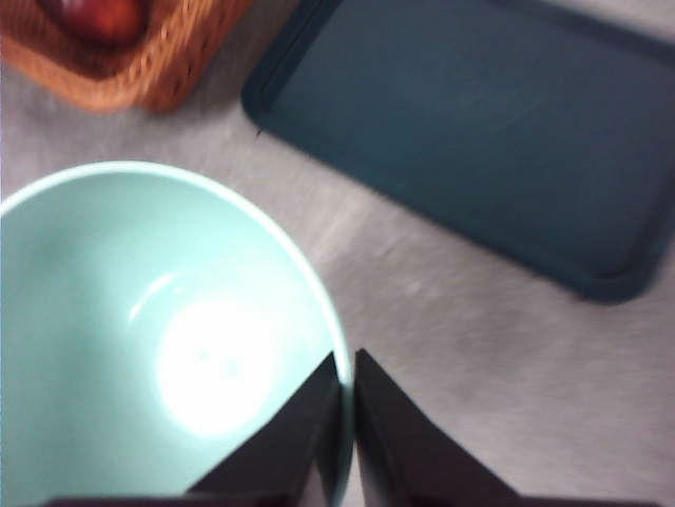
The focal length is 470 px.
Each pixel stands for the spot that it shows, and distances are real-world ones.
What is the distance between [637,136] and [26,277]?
293 millimetres

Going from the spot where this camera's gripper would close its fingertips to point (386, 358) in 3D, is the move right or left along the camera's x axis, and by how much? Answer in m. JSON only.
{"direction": "right", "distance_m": 0.021}

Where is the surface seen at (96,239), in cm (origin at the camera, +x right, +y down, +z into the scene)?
(-7.9, -0.4, 15.1)

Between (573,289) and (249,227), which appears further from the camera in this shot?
(573,289)

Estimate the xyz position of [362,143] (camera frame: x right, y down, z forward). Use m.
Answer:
(0.010, -0.067, 0.293)

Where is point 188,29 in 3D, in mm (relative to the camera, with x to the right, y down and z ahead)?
(-89, -126, 270)

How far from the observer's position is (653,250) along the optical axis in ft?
0.804

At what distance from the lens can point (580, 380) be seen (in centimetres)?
23.9

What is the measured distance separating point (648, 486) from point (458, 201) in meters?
0.166

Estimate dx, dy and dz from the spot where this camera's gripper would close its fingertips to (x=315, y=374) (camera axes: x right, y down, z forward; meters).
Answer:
(-0.008, -0.002, -0.017)

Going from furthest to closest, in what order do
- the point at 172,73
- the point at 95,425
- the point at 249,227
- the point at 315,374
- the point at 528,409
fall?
the point at 172,73 → the point at 528,409 → the point at 95,425 → the point at 249,227 → the point at 315,374

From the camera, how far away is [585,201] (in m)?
0.259

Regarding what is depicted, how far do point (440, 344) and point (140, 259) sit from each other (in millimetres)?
160

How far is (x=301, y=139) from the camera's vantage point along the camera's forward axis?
0.986ft

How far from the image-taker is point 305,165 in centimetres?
29.9

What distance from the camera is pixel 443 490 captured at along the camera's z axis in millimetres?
67

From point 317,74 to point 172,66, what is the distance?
0.091 meters

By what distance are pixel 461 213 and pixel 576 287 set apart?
70 millimetres

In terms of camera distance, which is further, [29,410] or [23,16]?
[23,16]

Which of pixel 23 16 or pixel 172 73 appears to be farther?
pixel 23 16

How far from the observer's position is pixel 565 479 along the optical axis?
22.8 cm

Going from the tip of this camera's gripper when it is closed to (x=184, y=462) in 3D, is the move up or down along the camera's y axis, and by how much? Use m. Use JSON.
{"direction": "down", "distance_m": 0.043}

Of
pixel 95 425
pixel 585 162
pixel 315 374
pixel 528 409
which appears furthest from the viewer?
pixel 585 162

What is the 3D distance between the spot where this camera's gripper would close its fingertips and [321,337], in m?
0.025

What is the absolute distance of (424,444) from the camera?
0.078m

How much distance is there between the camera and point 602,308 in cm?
24.6
